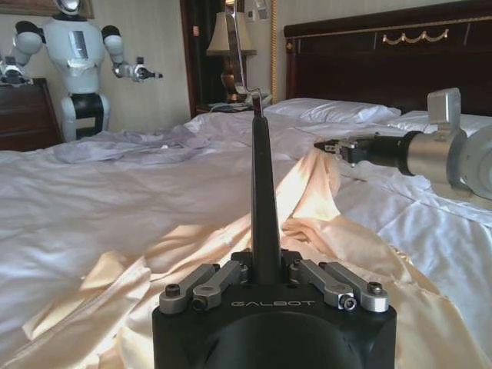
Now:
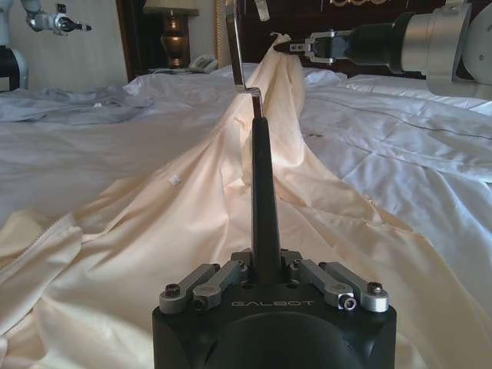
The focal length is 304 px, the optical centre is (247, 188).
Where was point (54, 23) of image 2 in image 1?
[133, 73]
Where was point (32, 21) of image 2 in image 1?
[116, 70]
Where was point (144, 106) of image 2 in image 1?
[203, 146]
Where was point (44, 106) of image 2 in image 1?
[122, 148]
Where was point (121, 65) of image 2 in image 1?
[184, 98]
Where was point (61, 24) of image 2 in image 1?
[139, 75]
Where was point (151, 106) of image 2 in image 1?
[209, 146]
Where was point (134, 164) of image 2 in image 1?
[192, 207]
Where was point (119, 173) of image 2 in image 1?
[180, 215]
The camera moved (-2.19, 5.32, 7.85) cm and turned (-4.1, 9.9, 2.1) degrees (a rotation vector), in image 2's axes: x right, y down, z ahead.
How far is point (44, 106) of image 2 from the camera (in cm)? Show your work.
Same point in image 1: (122, 148)
Lens distortion: small
Corrected for the turn = (122, 148) rotated by (4.1, -9.9, -2.1) degrees = (51, 127)
Parallax in y = 127 − 106 = 21 px
Pixels from centre = 127 − 188 = -61 px
Depth = (focal length × move down − pixels from centre × move ahead) / parallax = (304 × 5.32 − (-61) × 7.85) / 21 = (1617.28 − (-478.85)) / 21 = 2096.13 / 21 = 99.8 cm
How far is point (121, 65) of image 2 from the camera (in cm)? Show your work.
Same point in image 1: (184, 98)
Lens distortion: small
Corrected for the turn = (184, 98) rotated by (4.1, -9.9, -2.1) degrees = (120, 72)
Parallax in y = 72 − 65 = 7 px, too small to triangulate
Estimated depth ≈ 346.4 cm
